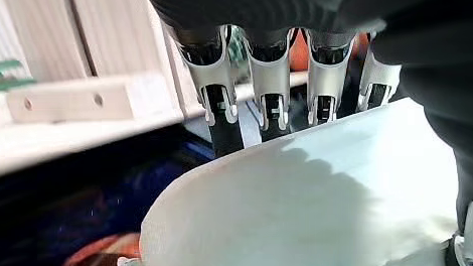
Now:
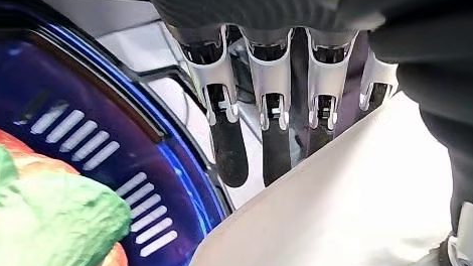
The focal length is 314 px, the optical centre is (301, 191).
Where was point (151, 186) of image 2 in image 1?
out of view
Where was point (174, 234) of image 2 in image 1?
out of view
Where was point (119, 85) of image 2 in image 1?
hidden
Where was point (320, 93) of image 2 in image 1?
on the gripper
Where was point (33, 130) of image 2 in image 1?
hidden
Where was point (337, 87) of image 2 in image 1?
on the gripper
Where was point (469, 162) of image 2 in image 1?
on the gripper
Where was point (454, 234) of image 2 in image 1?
on the gripper
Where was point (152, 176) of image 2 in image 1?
hidden
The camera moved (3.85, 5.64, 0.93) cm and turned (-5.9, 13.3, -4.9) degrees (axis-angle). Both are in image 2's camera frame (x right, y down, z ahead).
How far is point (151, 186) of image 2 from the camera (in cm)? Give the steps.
Same point in image 1: out of view, so can't triangulate
Estimated depth ≈ 38.0 cm
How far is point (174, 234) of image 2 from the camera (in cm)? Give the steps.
Same point in image 1: out of view, so can't triangulate
Estimated depth ≈ 37.4 cm
